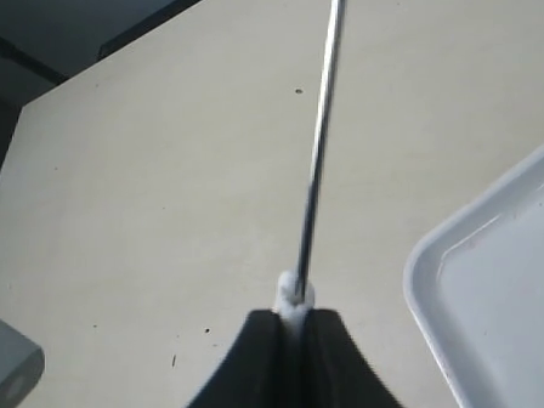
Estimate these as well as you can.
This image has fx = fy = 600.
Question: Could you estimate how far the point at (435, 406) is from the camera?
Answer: Approximately 0.320 metres.

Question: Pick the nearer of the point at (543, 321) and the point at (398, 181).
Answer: The point at (543, 321).

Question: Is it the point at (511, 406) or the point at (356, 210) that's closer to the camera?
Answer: The point at (511, 406).

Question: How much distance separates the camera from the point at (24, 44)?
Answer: Approximately 1.522 metres.

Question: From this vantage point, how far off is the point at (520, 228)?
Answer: Approximately 0.317 metres.

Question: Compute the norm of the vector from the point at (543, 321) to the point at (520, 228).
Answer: Approximately 0.051 metres.

